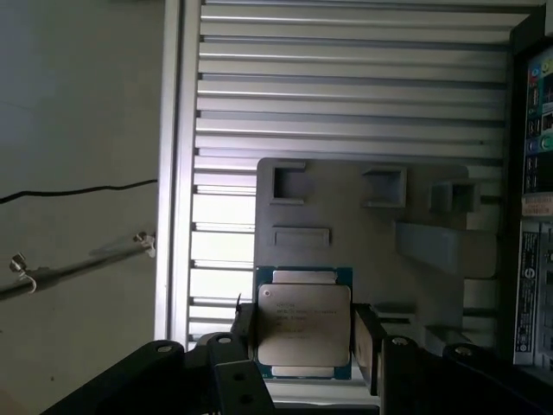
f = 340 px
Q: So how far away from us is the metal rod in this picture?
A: 475 millimetres, roughly.
